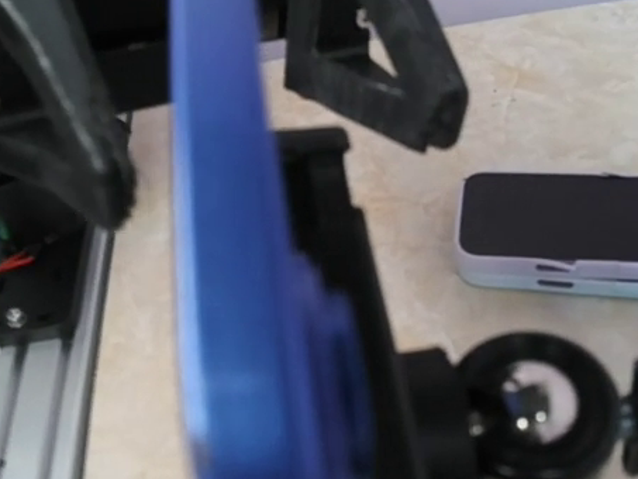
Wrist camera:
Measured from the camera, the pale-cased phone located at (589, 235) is 37cm away.
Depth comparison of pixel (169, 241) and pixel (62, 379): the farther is pixel (169, 241).
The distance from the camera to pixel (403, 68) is 15cm.
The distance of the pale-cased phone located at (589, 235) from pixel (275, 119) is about 26cm.
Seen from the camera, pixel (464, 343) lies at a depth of 37cm.
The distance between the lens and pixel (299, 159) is 11cm.
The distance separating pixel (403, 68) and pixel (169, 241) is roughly 33cm.
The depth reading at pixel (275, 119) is 54cm.
